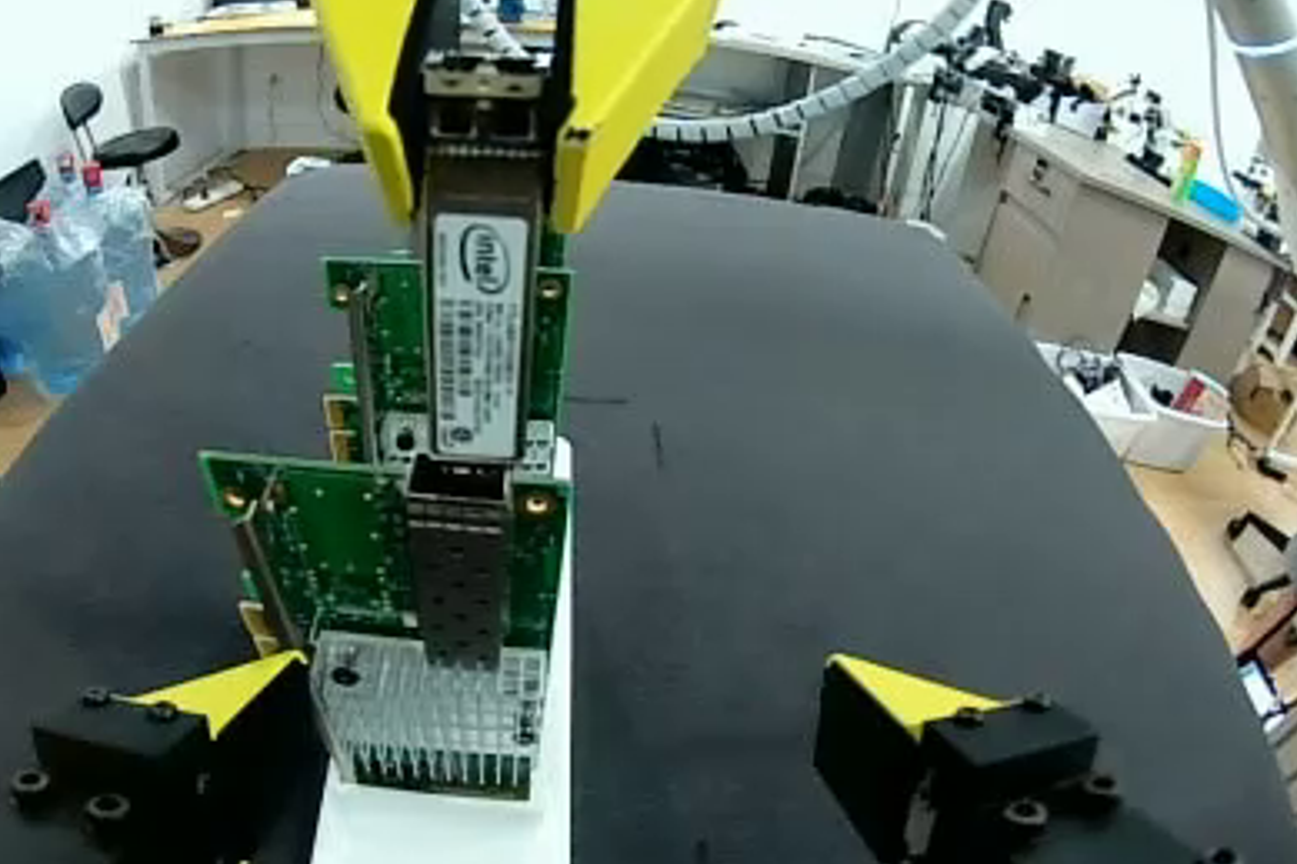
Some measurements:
<question>Tell me if the white label seen at (x=481, y=251) is wider than 25 mm.
A) No B) Yes</question>
<answer>A)</answer>
<question>What's the distance to the white label seen at (x=481, y=251) from the camera position?
A) 225 mm B) 145 mm C) 60 mm D) 93 mm</question>
<answer>D)</answer>
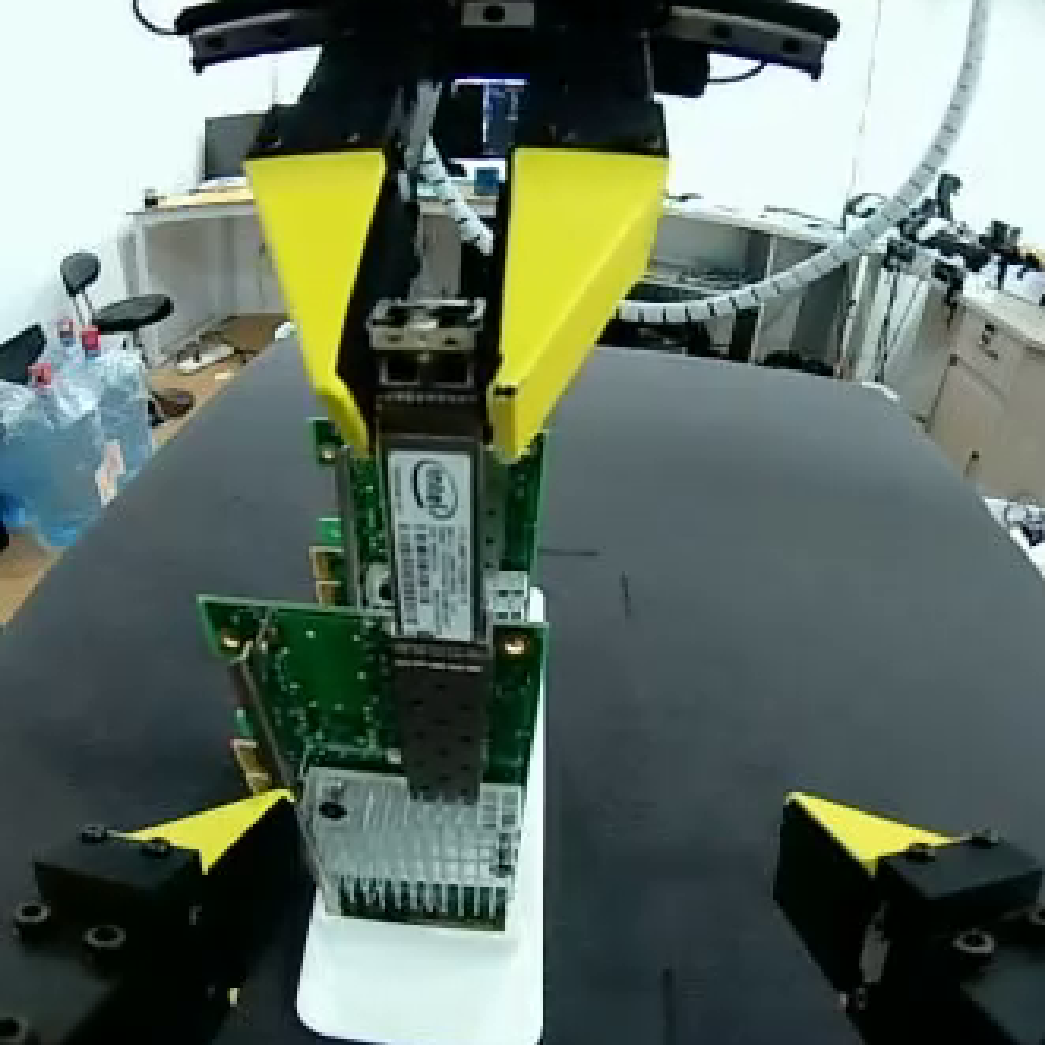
<question>What's the distance to the white label seen at (x=430, y=500) from the camera position?
A) 94 mm B) 23 mm C) 59 mm D) 37 mm</question>
<answer>A)</answer>
